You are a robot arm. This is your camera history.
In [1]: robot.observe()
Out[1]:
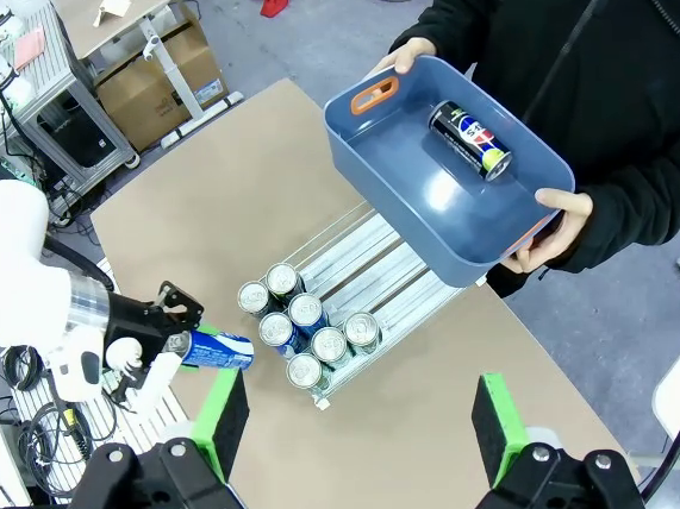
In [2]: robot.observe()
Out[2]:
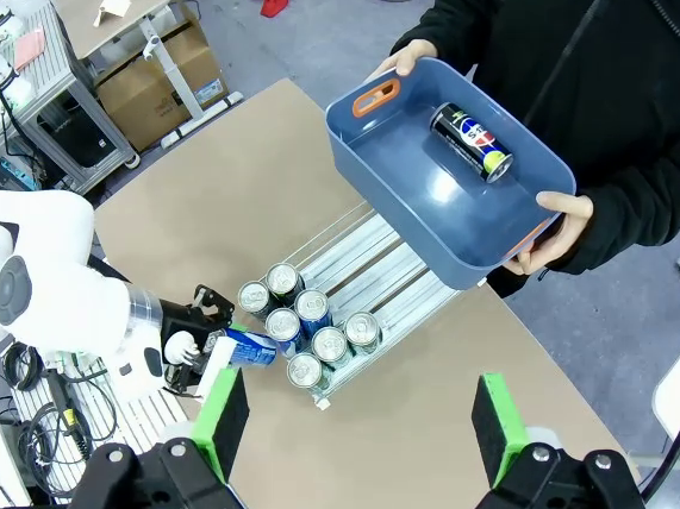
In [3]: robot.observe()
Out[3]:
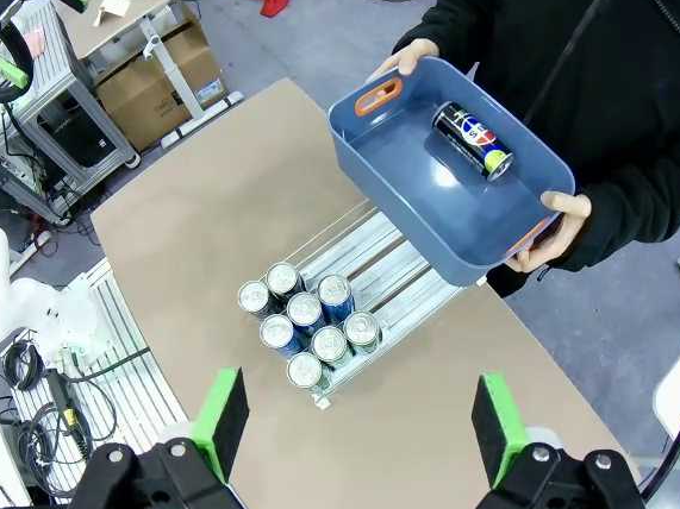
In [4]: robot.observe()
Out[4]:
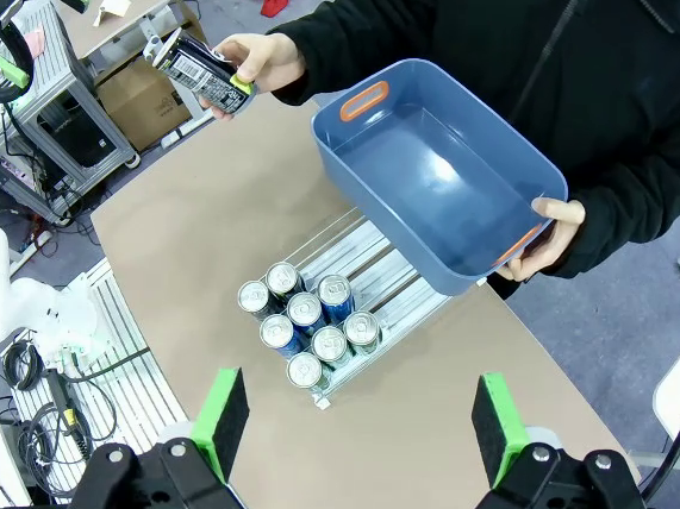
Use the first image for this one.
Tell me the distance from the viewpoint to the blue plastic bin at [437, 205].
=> 55.3 cm
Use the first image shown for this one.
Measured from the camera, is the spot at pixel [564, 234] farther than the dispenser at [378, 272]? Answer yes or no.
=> no
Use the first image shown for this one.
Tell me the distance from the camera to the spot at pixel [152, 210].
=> 90.5 cm
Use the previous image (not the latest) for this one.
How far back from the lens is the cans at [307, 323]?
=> 62.9 cm
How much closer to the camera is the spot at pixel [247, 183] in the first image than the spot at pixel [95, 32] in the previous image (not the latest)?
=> 44.2 cm
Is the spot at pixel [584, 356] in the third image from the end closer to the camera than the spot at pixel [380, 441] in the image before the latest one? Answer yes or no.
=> no
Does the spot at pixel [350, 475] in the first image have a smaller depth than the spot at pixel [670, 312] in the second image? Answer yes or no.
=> yes
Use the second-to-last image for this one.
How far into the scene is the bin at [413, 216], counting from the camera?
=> 47.5 cm
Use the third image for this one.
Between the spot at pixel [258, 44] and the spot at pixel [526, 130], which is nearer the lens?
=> the spot at pixel [526, 130]
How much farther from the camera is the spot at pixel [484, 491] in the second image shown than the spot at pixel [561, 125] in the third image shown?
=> 8.5 cm
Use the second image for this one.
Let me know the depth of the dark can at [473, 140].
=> 52.1 cm
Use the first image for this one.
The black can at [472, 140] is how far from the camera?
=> 52.0 cm
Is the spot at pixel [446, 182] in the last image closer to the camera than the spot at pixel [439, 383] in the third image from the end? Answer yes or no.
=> yes
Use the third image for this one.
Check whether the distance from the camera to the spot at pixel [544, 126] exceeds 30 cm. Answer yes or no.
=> yes
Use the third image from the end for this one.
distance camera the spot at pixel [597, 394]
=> 146.3 cm
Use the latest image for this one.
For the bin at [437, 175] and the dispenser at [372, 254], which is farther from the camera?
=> the dispenser
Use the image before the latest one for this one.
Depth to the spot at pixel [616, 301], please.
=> 158.4 cm
